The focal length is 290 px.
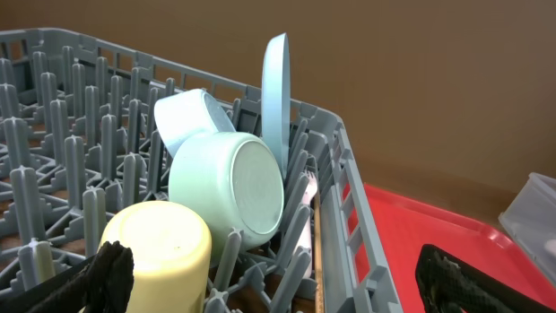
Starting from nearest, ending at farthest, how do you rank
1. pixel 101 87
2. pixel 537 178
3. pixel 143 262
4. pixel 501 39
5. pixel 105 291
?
pixel 105 291
pixel 143 262
pixel 101 87
pixel 537 178
pixel 501 39

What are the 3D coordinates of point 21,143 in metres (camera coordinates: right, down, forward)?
(-0.225, -0.011, 0.250)

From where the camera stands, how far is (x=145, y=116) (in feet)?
1.469

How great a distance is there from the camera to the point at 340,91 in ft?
1.947

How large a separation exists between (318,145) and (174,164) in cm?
31.2

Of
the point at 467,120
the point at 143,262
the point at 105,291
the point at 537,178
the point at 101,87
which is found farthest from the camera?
the point at 467,120

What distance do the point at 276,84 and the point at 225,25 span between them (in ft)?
1.023

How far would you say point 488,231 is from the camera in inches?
18.89

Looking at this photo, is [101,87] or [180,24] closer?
[101,87]

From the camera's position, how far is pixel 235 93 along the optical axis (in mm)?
486

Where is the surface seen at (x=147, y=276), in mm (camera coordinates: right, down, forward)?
(-62, 57, 137)

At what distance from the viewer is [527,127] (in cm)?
62.1

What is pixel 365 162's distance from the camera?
1.956 feet

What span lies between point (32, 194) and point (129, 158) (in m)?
0.069

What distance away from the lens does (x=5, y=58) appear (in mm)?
390

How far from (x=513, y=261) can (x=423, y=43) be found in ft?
1.293

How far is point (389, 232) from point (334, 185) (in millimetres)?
110

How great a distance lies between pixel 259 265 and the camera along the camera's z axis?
0.857ft

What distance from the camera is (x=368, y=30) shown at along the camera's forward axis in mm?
536

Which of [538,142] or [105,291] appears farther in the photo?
[538,142]

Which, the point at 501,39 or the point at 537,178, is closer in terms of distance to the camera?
the point at 537,178

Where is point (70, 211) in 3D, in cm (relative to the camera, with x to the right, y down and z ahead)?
(-19.6, 5.1, 26.9)

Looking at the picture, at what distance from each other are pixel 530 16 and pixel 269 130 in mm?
551
